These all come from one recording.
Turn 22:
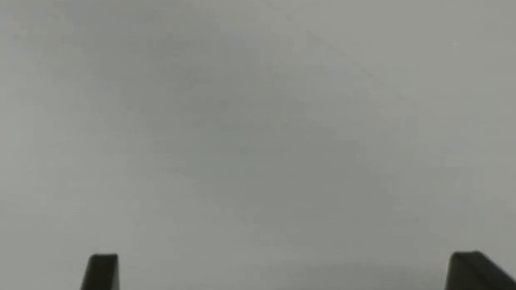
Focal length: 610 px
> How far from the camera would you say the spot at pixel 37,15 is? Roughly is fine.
29 cm.
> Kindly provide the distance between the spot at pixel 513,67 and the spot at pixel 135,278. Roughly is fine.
21 cm.
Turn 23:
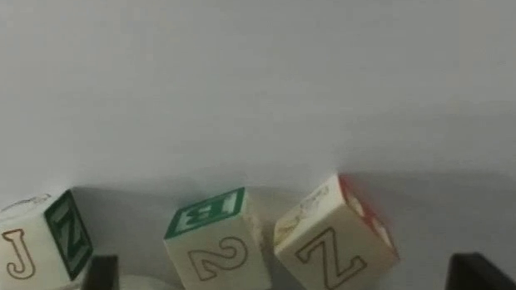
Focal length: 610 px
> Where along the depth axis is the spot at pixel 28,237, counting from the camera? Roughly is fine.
21 cm.
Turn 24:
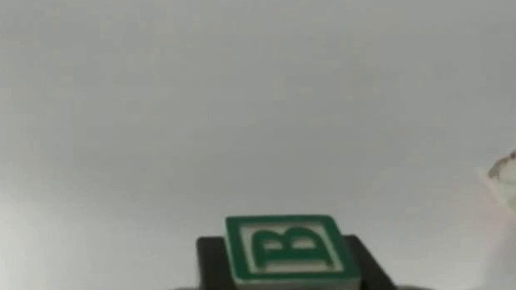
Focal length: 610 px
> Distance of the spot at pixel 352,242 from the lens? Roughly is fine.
16 cm.
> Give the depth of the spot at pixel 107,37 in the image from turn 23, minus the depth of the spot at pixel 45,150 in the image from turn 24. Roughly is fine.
-5 cm.
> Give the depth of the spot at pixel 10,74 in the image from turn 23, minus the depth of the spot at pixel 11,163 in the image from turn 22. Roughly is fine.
-7 cm.
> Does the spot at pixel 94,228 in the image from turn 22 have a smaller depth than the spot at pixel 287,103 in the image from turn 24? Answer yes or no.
No.
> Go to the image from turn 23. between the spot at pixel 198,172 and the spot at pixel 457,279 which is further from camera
The spot at pixel 198,172.
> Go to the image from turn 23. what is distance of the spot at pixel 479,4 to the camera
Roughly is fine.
22 cm.
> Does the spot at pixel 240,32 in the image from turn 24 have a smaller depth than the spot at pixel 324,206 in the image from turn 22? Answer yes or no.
Yes.
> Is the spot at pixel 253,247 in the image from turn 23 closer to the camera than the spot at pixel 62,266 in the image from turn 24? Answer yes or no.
Yes.
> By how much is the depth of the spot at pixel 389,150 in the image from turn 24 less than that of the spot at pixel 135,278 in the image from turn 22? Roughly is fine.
4 cm.
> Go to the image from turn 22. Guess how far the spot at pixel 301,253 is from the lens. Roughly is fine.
31 cm.
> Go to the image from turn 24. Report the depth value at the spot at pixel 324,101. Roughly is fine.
25 cm.
